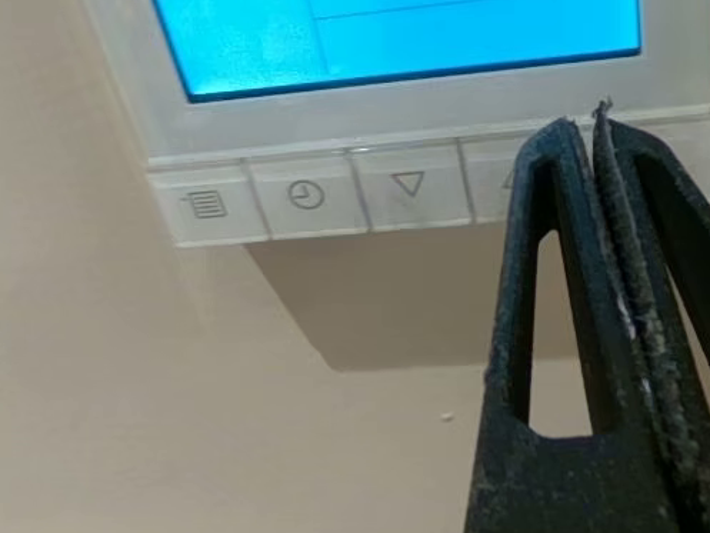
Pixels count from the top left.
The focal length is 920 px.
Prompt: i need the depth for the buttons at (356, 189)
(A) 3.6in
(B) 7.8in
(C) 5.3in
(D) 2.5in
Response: (C)

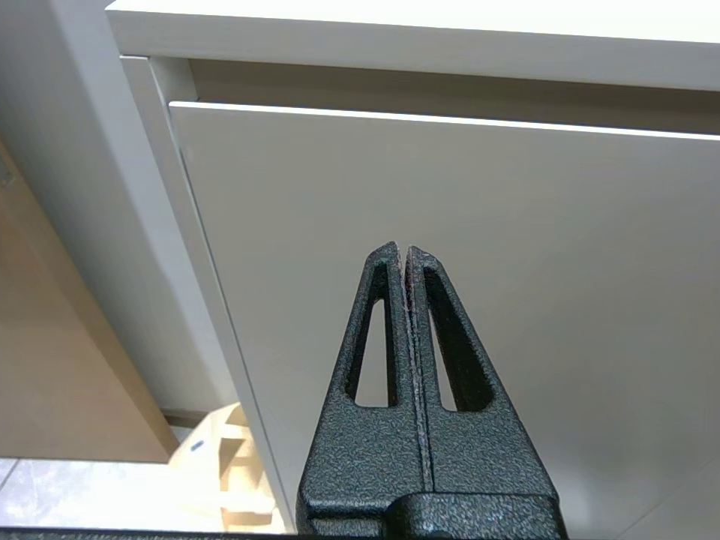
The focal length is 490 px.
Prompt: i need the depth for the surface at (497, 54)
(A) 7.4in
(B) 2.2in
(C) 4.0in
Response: (A)

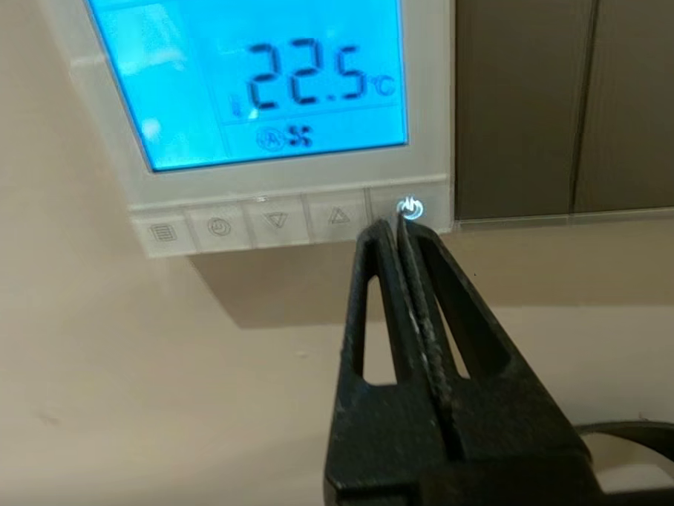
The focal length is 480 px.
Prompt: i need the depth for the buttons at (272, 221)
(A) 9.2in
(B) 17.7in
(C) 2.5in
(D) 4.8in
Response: (D)

